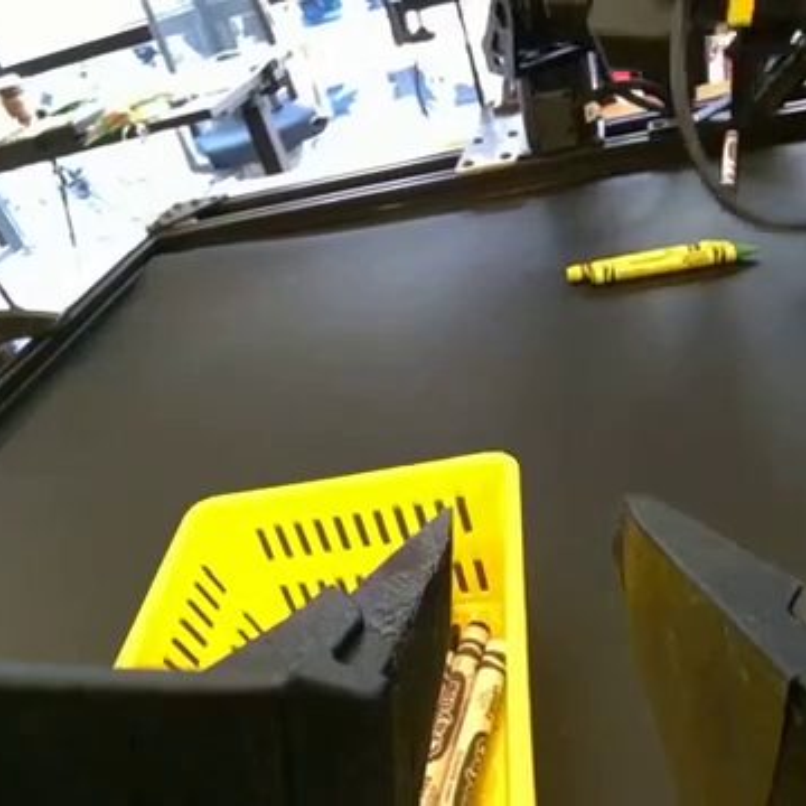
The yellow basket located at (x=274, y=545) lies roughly 6.2 inches from the fingertips.
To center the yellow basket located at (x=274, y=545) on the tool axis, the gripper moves 2.9 inches to the left and 2.8 inches down.
